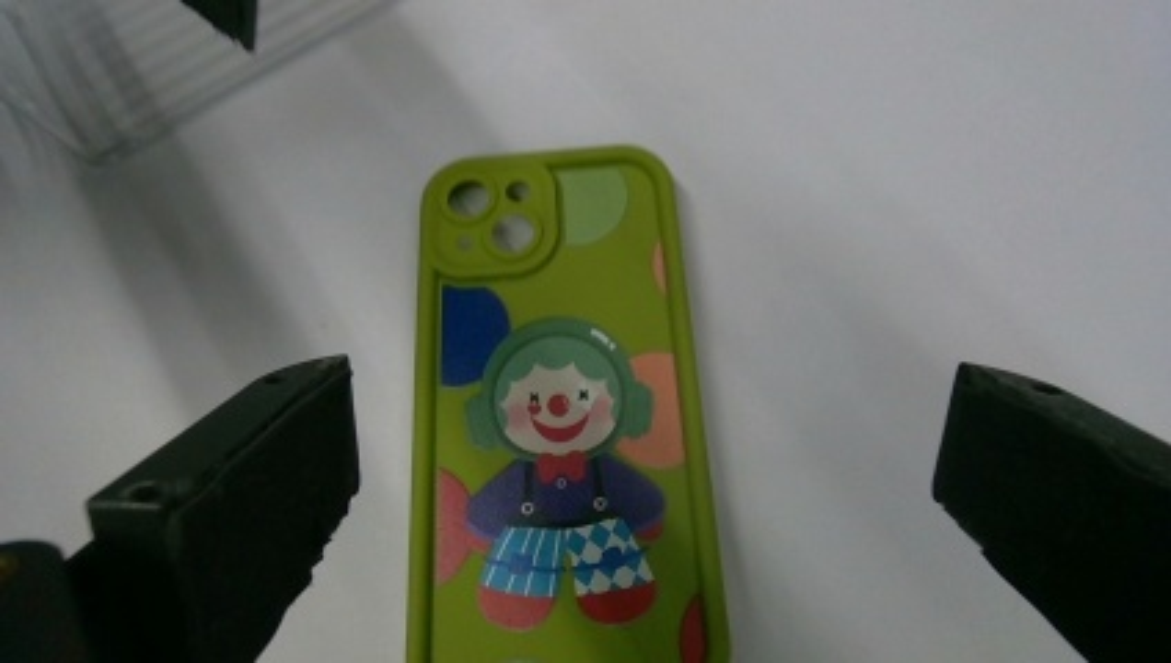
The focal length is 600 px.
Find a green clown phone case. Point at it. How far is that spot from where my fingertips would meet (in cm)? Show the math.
Where the fingertips would meet: pixel (633, 366), depth ≈ 11.2 cm
Green clown phone case: pixel (567, 545), depth ≈ 14.6 cm
Forward = object depth − fingertip depth = 14.6 − 11.2 = 3.4 cm
Right of the fingertips ≈ -1.3 cm
Down from the fingertips ≈ 4.6 cm
Total distance = √(forward² + right² + down²) = √(3.4² + (-1.3)² + 4.6²) = 5.9 cm
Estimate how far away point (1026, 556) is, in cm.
7.6
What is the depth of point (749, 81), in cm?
20.1
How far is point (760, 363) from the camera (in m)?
0.169
